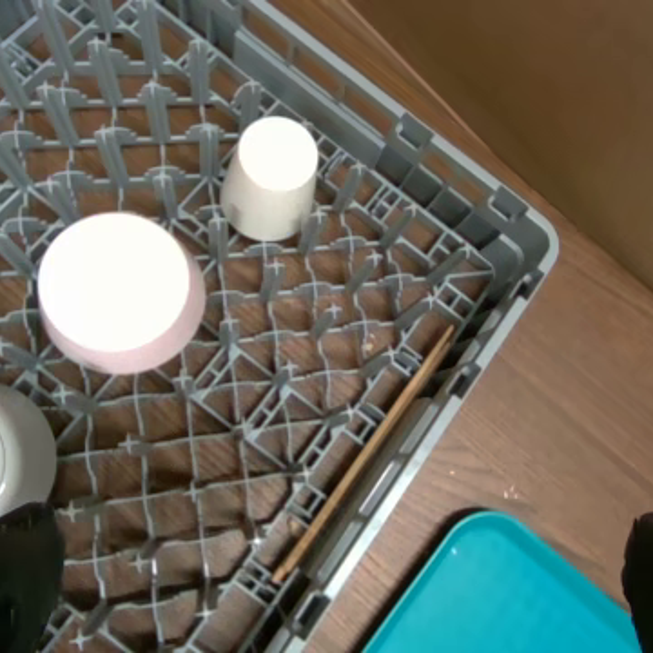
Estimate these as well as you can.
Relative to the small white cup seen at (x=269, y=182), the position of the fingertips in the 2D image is lower.
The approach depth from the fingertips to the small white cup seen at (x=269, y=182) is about 35.0 cm.
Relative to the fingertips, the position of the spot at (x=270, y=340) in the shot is higher.
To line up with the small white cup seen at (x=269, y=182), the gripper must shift left.
